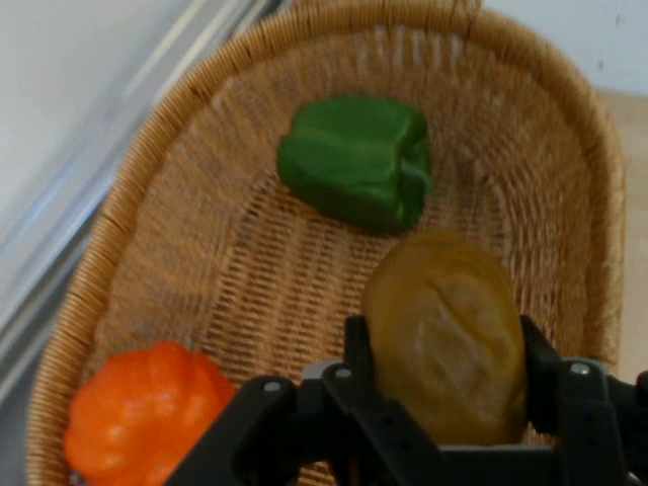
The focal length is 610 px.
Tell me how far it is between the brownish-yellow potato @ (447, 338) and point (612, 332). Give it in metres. 0.132 metres
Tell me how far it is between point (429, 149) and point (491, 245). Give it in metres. 0.066 metres
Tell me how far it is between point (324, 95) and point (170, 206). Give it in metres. 0.125 metres
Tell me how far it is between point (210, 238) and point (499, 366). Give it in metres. 0.273 metres
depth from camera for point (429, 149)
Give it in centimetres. 35.8 centimetres
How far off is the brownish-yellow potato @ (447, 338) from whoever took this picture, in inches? 6.0 inches
